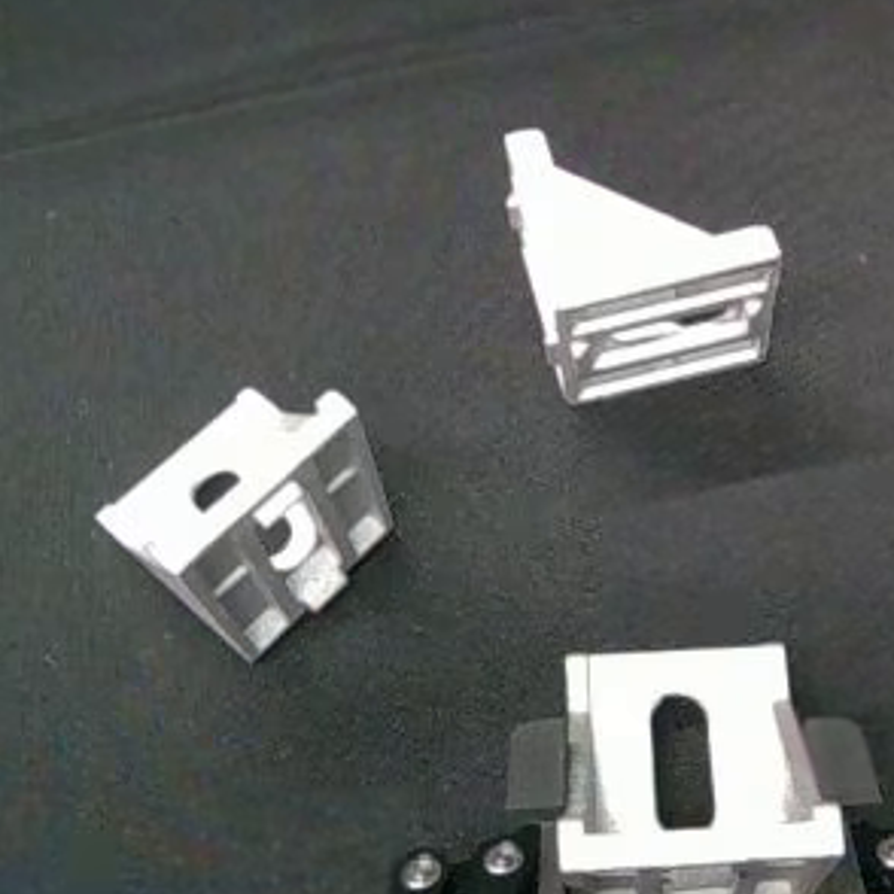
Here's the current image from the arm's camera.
How far off is the bracket at (253,521) from whoever took this picture? Roughly is fine. Tell me briefly. Roughly 172 mm from the viewpoint.
How wide does the bracket at (253,521) measure? Roughly is fine. Tell me briefly. Something like 35 mm.
